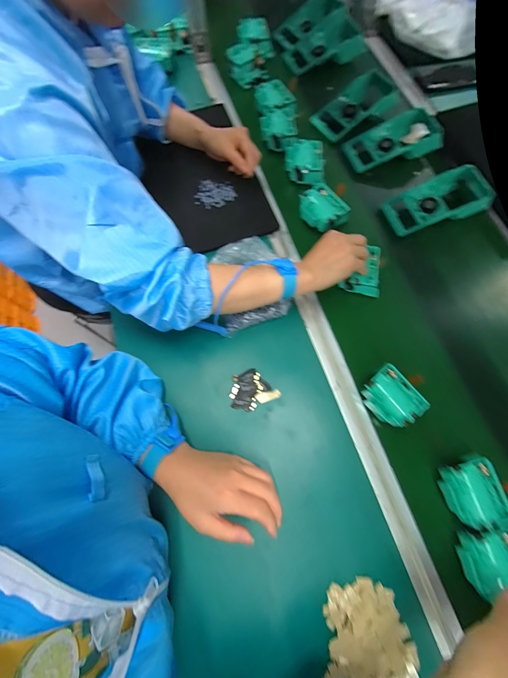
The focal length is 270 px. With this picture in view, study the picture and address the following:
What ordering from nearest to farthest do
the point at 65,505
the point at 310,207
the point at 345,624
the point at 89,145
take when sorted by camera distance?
the point at 65,505 < the point at 89,145 < the point at 345,624 < the point at 310,207

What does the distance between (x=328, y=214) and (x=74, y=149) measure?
38.1 cm

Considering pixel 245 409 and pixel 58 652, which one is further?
pixel 245 409

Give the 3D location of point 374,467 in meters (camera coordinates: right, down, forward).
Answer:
(0.171, 0.182, 0.377)

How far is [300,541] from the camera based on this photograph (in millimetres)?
352

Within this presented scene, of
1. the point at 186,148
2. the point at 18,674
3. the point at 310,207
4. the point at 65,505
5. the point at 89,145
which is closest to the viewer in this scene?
the point at 18,674

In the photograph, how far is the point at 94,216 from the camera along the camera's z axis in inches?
10.34

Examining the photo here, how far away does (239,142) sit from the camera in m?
0.487

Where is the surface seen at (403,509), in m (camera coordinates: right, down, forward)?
(0.205, 0.232, 0.363)

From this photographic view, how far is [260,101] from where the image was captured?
57.9cm

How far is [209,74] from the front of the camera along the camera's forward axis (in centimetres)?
67.0

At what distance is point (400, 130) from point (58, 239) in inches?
27.95

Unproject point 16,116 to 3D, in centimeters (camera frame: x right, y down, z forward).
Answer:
(-20.8, -19.5, 23.3)

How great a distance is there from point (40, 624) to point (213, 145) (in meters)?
0.637

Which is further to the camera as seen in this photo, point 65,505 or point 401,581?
point 401,581

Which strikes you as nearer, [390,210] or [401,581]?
[401,581]

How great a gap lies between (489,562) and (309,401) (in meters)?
0.284

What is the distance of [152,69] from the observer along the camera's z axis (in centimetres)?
50.1

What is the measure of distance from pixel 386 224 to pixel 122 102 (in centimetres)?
49.7

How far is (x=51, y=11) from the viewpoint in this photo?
0.270 meters

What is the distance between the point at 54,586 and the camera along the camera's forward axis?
160 mm

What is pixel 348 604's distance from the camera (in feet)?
1.076

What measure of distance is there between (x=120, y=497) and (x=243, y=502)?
0.415 ft
